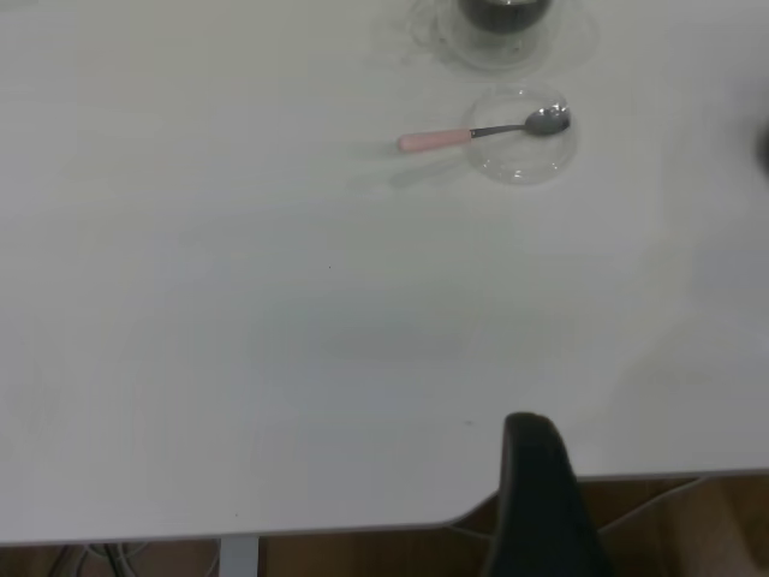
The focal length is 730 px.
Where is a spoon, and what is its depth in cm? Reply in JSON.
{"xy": [550, 120], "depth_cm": 56.4}
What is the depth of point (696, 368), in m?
0.486
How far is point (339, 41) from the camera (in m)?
0.611
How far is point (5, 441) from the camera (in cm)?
47.1
